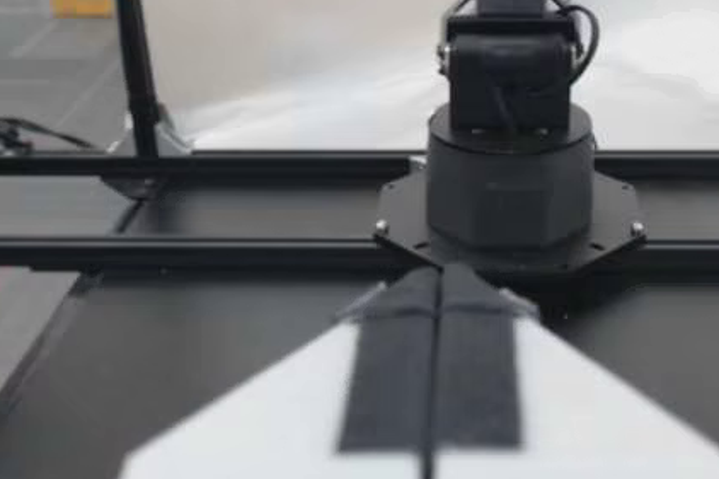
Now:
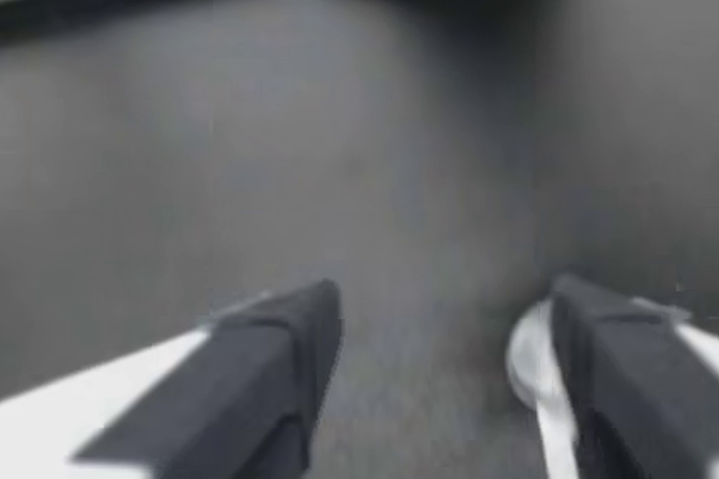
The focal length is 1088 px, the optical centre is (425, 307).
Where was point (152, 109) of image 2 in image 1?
[233, 362]
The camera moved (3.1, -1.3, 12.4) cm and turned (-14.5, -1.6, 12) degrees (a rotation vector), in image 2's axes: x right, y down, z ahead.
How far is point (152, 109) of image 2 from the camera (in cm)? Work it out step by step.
Match in image 1: (233, 362)
Lens distortion: small
With the camera's turn undone = (233, 362) rotated by (14.5, 1.6, -12) degrees = (248, 122)
Disparity in x = 248 − 152 = 96 px
Pixels from centre = 248 − 425 = -177 px
Depth = (focal length × move right − pixels from centre × move ahead) ÷ disparity = (1088 × 3.1 − (-177) × 12.4) ÷ 96 = (3372.8 − (-2194.8)) ÷ 96 = 5567.6 ÷ 96 = 58.0 cm
